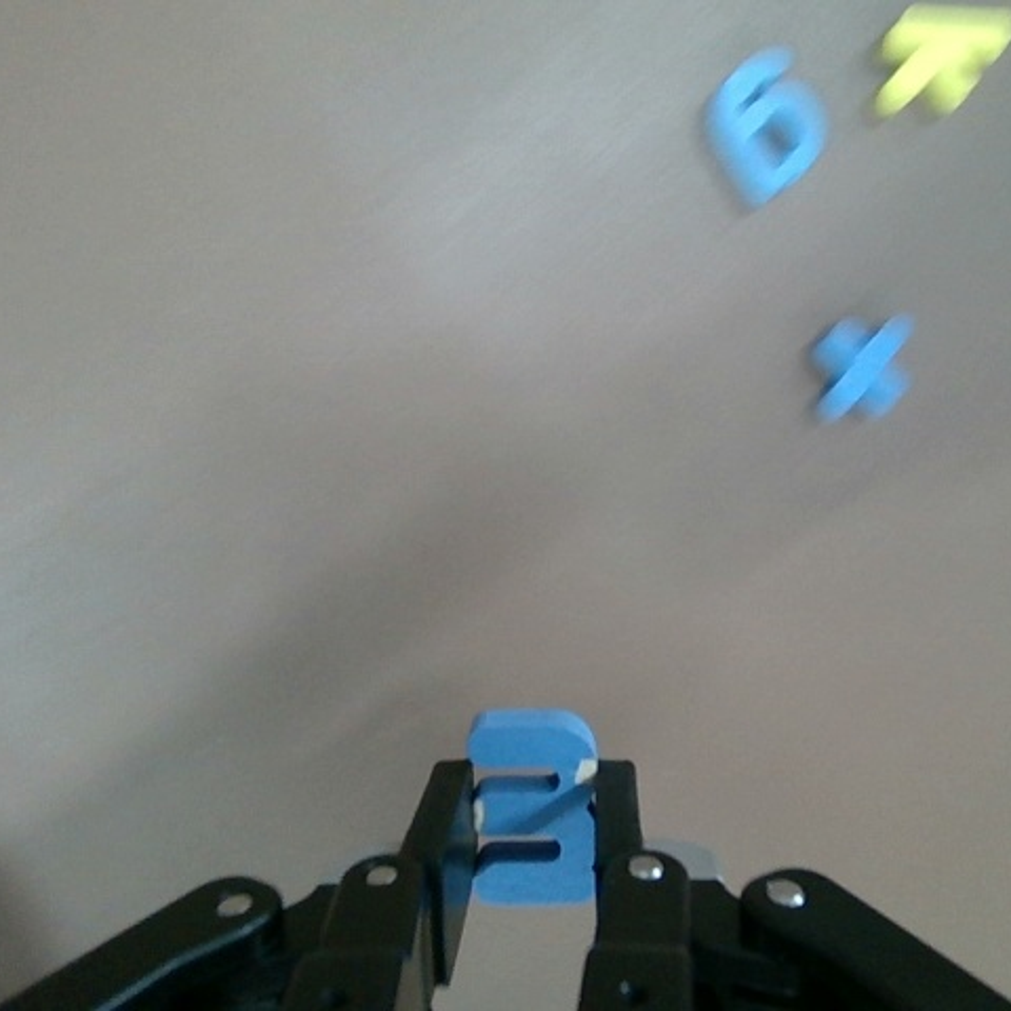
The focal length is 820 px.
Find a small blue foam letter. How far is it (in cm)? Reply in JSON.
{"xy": [765, 121], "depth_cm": 21.9}
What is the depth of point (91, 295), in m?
0.213
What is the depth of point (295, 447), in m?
0.228
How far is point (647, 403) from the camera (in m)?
0.238
